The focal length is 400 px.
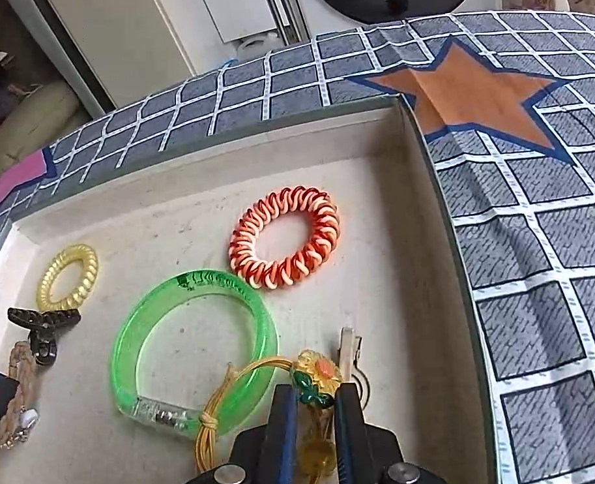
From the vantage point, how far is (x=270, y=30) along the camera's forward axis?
3.735ft

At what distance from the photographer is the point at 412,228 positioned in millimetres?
173

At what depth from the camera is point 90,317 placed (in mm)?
200

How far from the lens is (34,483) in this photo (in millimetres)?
145

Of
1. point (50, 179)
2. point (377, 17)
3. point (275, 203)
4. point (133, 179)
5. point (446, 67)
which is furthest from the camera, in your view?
point (377, 17)

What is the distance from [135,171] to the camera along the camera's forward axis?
0.742 feet

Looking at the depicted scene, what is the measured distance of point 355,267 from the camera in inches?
6.72

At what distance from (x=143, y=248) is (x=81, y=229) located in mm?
77

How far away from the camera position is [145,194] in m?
0.24

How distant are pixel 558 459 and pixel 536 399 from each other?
0.079 feet

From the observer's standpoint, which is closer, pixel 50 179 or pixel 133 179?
pixel 133 179

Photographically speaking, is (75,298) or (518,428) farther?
(75,298)

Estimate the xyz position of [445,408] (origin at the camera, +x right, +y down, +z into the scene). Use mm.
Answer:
(50, 55, 120)

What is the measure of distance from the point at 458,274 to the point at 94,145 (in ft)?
1.17

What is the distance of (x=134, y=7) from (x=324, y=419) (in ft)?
3.23

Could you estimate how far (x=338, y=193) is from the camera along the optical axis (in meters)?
0.20

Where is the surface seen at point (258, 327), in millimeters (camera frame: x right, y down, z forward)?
(-15, 33, 151)

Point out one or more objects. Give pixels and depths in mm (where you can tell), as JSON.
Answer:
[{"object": "gold cord bracelet", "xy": [208, 420]}, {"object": "green bangle", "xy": [193, 353]}, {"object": "pale hair clip", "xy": [350, 350], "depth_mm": 142}]
